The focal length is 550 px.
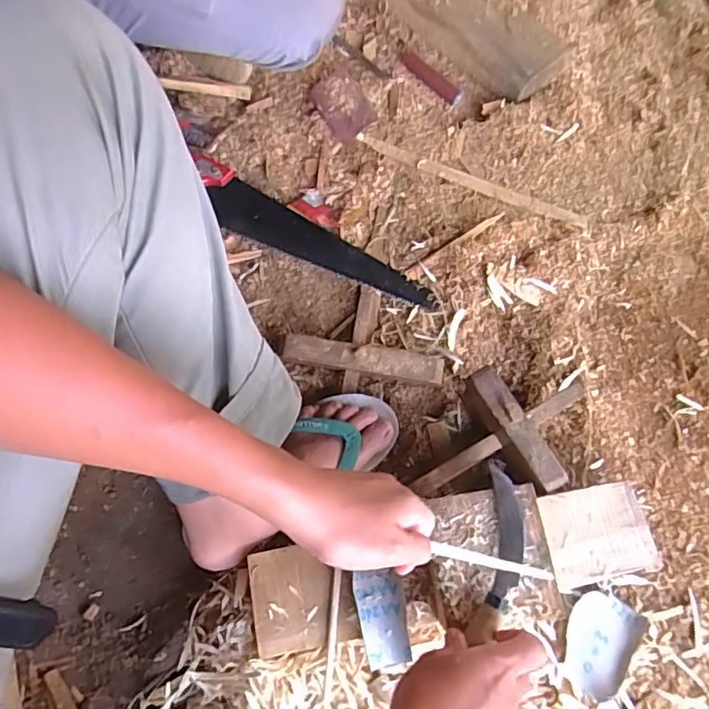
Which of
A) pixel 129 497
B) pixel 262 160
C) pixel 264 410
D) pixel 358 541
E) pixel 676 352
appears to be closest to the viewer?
pixel 358 541

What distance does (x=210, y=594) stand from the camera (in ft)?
1.865

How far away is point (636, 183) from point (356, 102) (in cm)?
41.6

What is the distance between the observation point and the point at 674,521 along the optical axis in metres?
0.616

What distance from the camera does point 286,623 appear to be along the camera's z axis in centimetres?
52.9

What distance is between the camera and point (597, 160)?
80.4 cm

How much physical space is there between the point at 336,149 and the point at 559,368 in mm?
434

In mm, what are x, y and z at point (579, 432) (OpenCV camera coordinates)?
(265, 91, 649)

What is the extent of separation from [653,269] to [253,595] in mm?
638

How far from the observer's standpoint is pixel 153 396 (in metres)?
0.302

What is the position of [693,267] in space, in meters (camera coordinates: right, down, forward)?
(0.452, -0.116, 0.737)

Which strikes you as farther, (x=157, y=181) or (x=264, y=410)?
(x=264, y=410)

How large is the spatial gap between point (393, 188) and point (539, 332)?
0.905ft

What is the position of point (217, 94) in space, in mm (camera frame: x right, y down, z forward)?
(-203, -386, 815)

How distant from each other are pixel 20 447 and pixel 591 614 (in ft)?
1.803

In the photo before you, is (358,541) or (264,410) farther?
(264,410)

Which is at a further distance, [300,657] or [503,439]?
[503,439]

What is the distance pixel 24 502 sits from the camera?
1.118 feet

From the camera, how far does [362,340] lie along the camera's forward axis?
0.657 metres

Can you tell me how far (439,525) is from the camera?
1.645ft

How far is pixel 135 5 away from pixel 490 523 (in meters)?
0.721

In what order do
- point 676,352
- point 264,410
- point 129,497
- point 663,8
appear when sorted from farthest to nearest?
point 663,8 → point 676,352 → point 129,497 → point 264,410

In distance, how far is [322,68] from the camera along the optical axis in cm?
86.4
